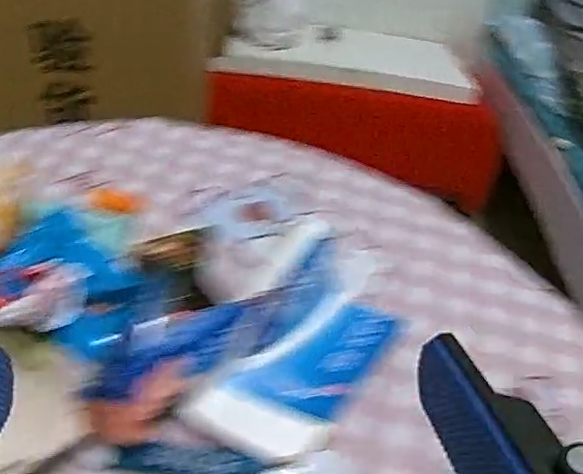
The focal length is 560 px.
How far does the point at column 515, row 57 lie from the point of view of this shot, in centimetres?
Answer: About 141.4 cm.
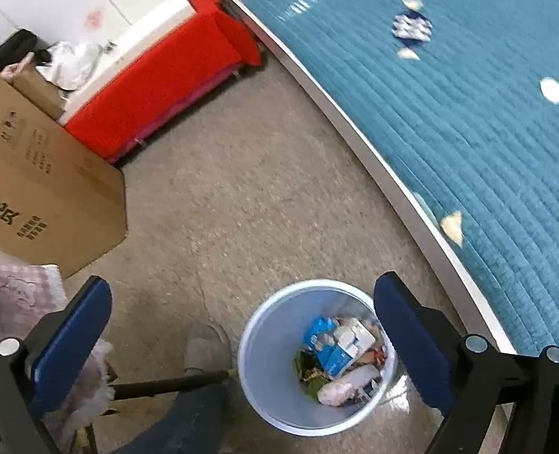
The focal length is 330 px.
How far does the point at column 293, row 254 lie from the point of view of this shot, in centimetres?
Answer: About 84.5 cm.
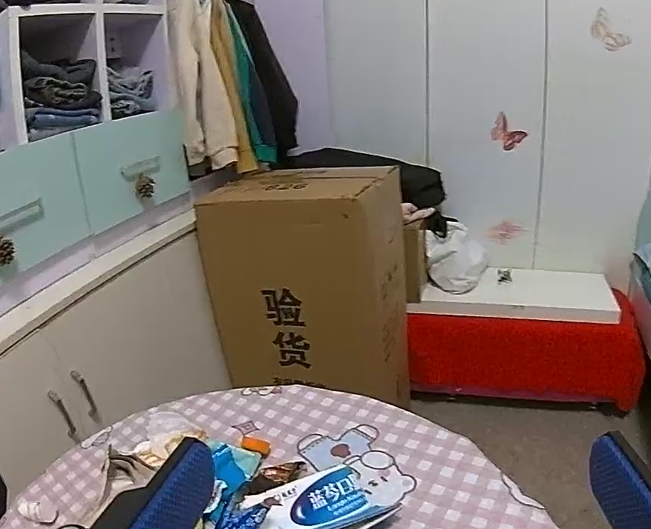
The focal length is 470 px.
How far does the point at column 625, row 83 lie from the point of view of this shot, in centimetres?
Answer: About 122.2 cm.
